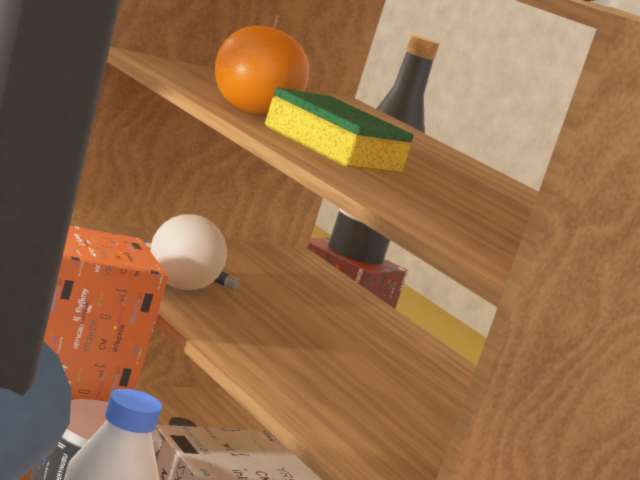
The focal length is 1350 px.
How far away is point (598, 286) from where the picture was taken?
2.297 feet

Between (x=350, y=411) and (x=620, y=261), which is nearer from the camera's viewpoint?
(x=620, y=261)

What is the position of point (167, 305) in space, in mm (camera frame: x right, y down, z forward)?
(-109, 47, 964)

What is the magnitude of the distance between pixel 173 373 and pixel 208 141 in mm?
219

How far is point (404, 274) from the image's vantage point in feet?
4.57

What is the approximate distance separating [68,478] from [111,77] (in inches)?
15.84

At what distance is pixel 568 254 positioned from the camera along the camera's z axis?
67.8 centimetres

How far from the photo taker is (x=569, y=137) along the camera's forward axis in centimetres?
65.0

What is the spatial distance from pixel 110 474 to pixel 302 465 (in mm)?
248

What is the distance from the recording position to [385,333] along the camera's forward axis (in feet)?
3.48

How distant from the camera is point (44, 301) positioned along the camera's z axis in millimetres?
676

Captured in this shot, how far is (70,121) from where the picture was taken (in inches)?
25.43

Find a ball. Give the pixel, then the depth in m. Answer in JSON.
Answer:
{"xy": [189, 251], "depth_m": 0.977}

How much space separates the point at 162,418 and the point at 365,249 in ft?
1.04

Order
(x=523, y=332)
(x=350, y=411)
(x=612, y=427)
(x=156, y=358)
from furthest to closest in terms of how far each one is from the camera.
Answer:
(x=156, y=358) > (x=350, y=411) > (x=612, y=427) > (x=523, y=332)

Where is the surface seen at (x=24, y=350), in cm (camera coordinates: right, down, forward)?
(-14.8, 5.6, 67.6)

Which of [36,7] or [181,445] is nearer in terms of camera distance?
[36,7]

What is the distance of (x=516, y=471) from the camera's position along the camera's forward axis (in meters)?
0.72
